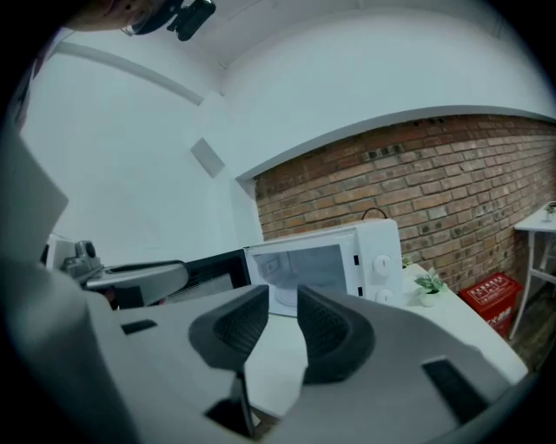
<question>I'd like to know the distance between the surface at [285, 146] and the surface at [388, 239]. Give it in centimetres.</question>
<answer>They're about 59.6 cm apart.</answer>
<question>Depth ordering question: the surface at [276, 177] in front of the surface at [291, 143] relative to the camera?</question>
<answer>No</answer>
<question>Point to a microwave, then give the depth in centimetres.</question>
<answer>[373, 252], 21.5 cm</answer>
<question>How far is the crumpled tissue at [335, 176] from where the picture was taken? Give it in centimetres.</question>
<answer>I can't answer that: there isn't a crumpled tissue in the photo.</answer>
